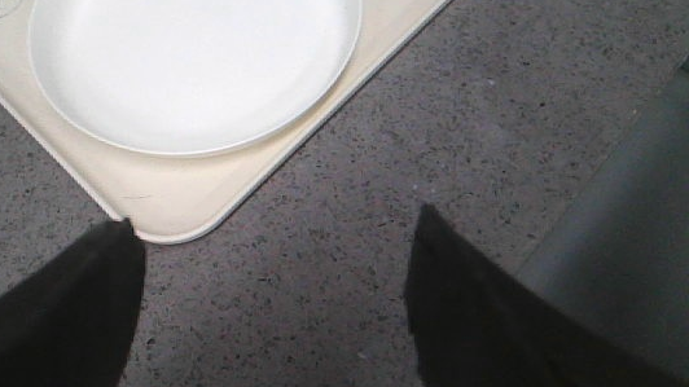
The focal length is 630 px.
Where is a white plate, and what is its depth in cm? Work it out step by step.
Position in the image: (201, 20)
Opposite edges: (30, 24), (359, 24)
Apparent span = 359 - 30 = 329 px
Physical span ≈ 18.2 cm
Depth = focal length × physical span / apparent span = 630 × 18.2 / 329 = 34.9 cm
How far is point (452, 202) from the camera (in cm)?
30.2
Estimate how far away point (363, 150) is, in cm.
32.0
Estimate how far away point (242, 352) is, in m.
0.276
